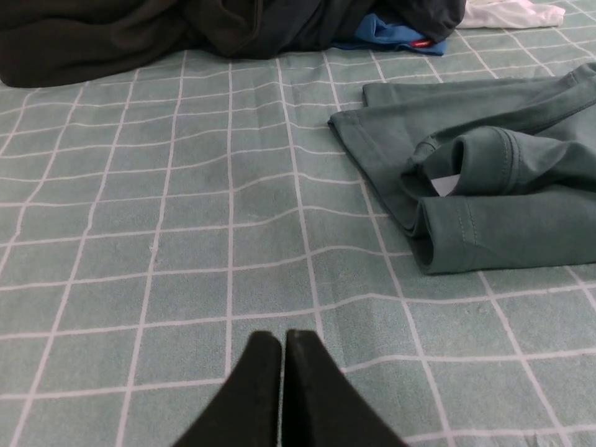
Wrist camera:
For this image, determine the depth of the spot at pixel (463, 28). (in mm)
Approx. 607 millimetres
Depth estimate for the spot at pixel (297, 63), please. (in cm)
Approx. 55 centimetres
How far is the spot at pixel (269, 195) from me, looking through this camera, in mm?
Approx. 379 millimetres
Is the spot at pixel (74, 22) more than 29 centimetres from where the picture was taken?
Yes
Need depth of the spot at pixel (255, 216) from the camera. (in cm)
Approx. 36 centimetres
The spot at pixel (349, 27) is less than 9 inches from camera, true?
No
